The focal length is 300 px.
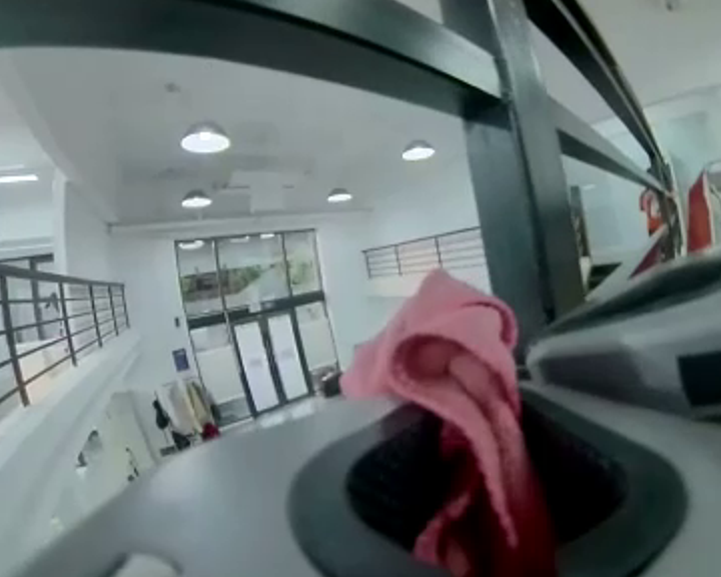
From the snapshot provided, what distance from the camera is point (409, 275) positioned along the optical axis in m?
6.93

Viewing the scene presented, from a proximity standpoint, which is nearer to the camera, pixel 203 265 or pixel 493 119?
pixel 493 119

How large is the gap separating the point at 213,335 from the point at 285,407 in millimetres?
2382

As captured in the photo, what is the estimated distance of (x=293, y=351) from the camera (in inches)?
311.28

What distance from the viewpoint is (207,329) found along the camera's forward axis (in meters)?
6.84

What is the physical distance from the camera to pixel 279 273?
776.6 centimetres

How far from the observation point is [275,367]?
25.080ft

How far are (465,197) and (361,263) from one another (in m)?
3.74

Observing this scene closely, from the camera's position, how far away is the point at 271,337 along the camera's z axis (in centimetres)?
762.0

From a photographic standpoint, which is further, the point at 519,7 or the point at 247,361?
the point at 247,361

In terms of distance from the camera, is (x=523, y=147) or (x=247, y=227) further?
(x=247, y=227)

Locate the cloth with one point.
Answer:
(463, 405)

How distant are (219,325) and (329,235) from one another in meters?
3.39

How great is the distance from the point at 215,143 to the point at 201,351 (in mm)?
5019

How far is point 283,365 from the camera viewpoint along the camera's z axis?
775.2cm

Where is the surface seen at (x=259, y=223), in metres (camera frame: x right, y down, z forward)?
(-2.415, -1.455, 7.279)

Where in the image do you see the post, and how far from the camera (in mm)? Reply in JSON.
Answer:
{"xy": [509, 139], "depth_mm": 127}

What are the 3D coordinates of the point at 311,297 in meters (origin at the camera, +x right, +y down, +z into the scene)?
(-1.263, 0.237, 8.190)

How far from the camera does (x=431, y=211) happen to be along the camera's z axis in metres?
6.14
